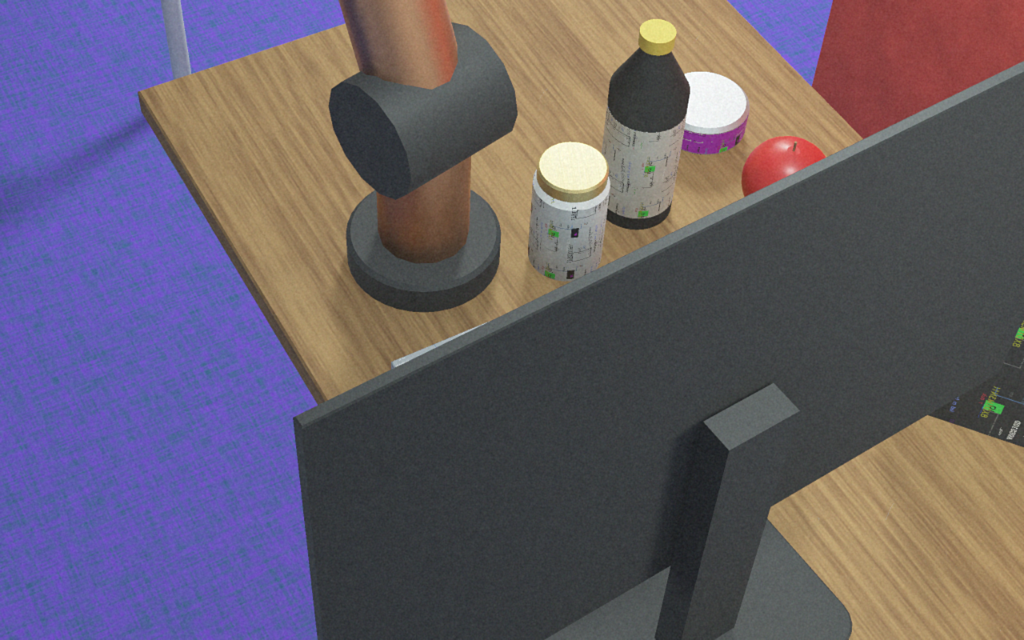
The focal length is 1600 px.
**Question:** The jar at pixel (568,211) — depth? Report lengths in m. Leave out the unit.
**Answer:** 1.32

**Question:** In this picture, how far from the camera is the bottle at pixel (645,130)? Report lengths in m. Leave out the unit.
**Answer:** 1.35

**Question:** Need depth of the surface at (571,186) from the camera. Report lengths in m. Leave out the unit.
**Answer:** 1.31

**Question:** how about the surface at (756,257), is it farther than 0.5 m from the camera
True or false?
**Answer:** true

**Question:** Taking the can at pixel (714,114) as the reference, how far behind it is the surface at (34,147) in depth? Report lengths in m. Leave out the unit.
**Answer:** 0.89

**Question:** what is distance between the can at pixel (714,114) and the surface at (34,147)
Report lengths in m. Leave out the unit.
**Answer:** 1.27

**Question:** Is the surface at (447,440) at a shallower depth than the surface at (366,133)? True or false?
**Answer:** true

**Question:** what depth is the surface at (484,158) at
Report lengths in m. Leave out the unit.
**Answer:** 1.49

